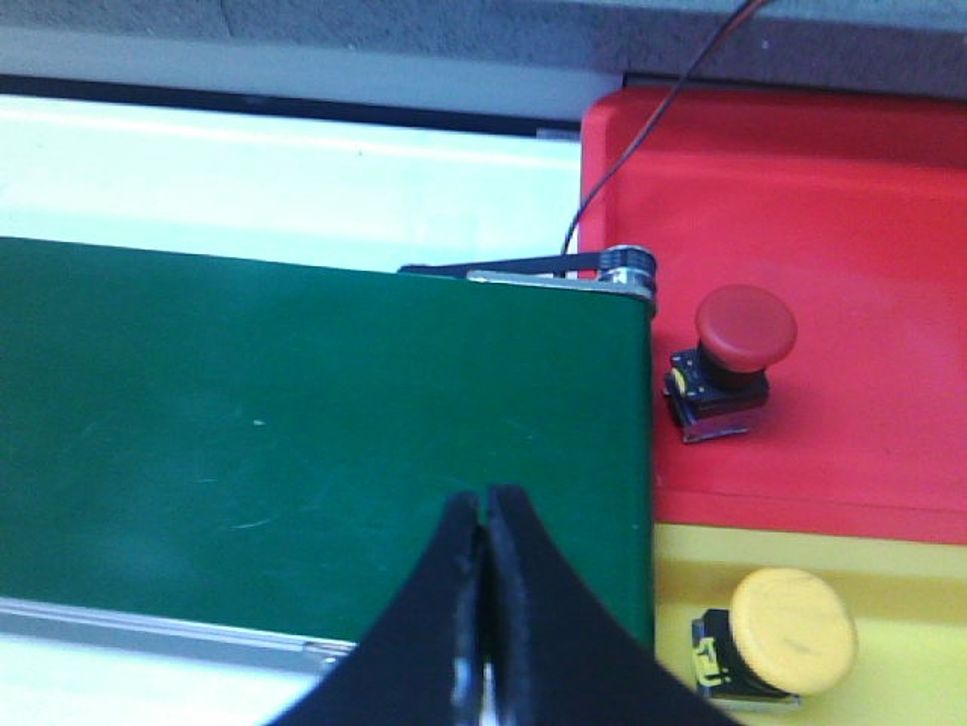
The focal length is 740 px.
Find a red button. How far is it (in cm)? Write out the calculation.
Location: (747, 325)
Endpoints: (703, 347), (786, 306)
Size in the image = √((786 - 703)² + (347 - 306)²) = 93 px
Actual size ≈ 3.7 cm
Distance from the camera = focal length · actual size / size in the image = 740 · 3.7 / 93 = 29.4 cm
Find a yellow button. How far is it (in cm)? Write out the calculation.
Location: (793, 631)
Endpoints: (732, 631), (854, 631)
Size in the image = 854 - 732 = 122 px
Actual size ≈ 3.6 cm
Distance from the camera = focal length · actual size / size in the image = 740 · 3.6 / 122 = 21.8 cm
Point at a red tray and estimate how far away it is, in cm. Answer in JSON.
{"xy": [824, 200], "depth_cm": 42.6}
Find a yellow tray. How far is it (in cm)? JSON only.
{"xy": [901, 589], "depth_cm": 28.7}
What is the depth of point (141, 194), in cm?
43.5
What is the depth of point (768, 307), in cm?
29.1
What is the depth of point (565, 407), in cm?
27.9
